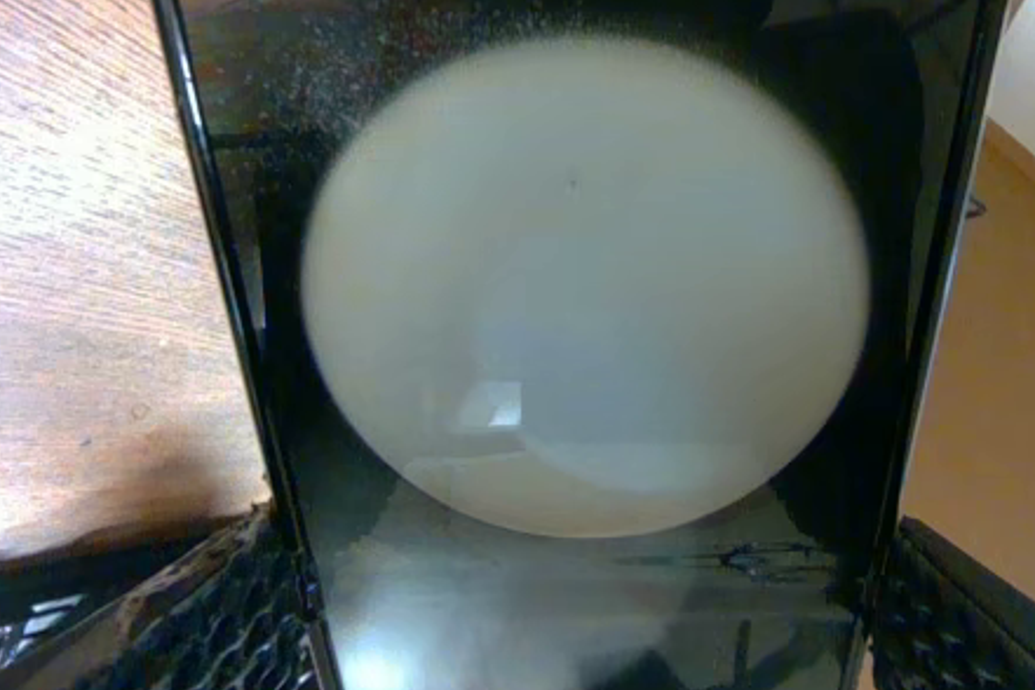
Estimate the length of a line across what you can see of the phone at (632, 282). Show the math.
True size ≈ 7.5 cm
Opposite edges: (224, 282), (946, 282)
Apparent size = 946 - 224 = 722 px
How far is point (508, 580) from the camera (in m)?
0.094
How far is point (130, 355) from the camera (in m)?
0.271
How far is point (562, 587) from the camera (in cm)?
9.6
